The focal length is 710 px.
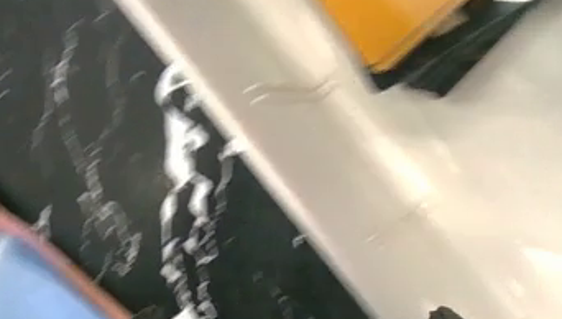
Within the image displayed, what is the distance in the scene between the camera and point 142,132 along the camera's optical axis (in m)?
0.300

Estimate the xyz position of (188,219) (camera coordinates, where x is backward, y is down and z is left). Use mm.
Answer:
(-295, 25, 38)

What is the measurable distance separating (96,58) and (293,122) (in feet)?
0.399

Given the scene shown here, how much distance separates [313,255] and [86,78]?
0.123m

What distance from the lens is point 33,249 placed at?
0.327 metres

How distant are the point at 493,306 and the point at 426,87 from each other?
0.281ft

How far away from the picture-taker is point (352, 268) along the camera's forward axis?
0.182 meters

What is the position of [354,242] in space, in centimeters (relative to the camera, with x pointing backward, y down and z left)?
(-19.3, 2.3, -2.0)

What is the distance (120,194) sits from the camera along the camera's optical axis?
308 millimetres

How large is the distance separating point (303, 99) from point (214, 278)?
95mm

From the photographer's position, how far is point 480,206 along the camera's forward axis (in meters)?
0.243

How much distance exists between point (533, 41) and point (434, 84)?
0.152ft

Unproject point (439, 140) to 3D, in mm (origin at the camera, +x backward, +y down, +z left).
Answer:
(-246, -6, -55)

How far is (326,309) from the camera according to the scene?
10.80 inches

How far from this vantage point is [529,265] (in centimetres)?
23.9

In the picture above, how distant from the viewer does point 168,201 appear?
29.8cm

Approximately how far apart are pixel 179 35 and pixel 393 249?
0.282ft

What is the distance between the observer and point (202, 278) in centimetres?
29.6
